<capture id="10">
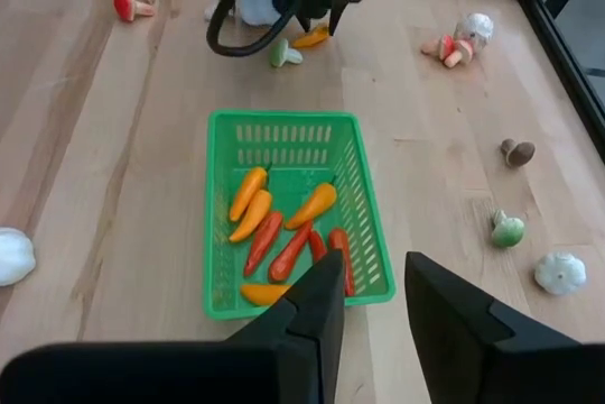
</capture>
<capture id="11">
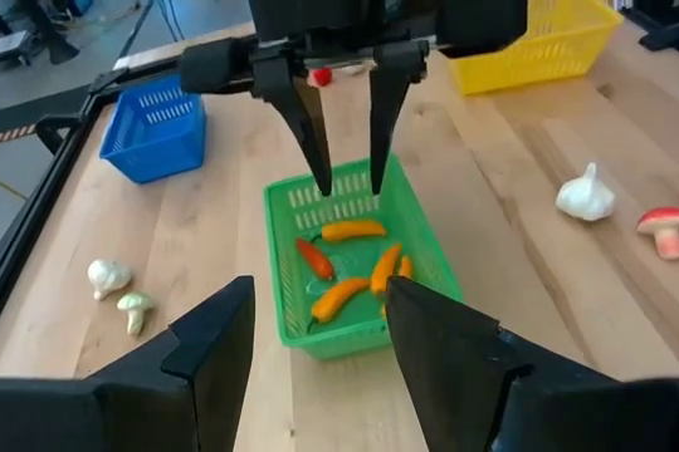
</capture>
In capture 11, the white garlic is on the right.
